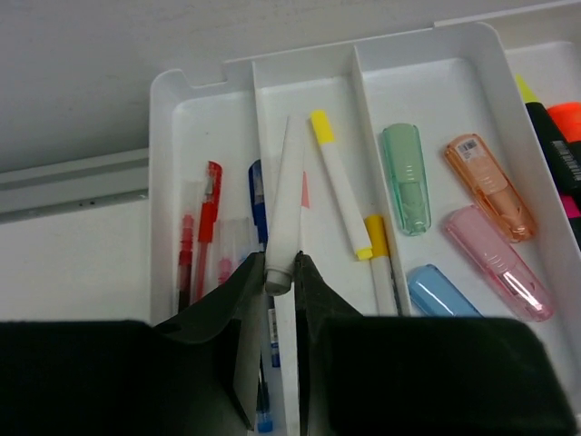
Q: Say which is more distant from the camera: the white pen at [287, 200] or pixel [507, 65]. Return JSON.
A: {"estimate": "pixel [507, 65]"}
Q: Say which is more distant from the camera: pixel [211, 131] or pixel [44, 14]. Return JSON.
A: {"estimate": "pixel [211, 131]"}
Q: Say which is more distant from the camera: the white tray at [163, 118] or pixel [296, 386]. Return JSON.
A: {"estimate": "white tray at [163, 118]"}
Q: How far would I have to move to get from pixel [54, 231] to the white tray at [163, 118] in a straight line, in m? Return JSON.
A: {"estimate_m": 0.126}
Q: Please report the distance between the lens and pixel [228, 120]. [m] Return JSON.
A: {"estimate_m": 0.296}
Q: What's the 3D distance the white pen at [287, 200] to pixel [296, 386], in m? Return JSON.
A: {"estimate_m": 0.129}
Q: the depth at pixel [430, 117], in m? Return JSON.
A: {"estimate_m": 0.275}
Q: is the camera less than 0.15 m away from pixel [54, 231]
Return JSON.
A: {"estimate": false}
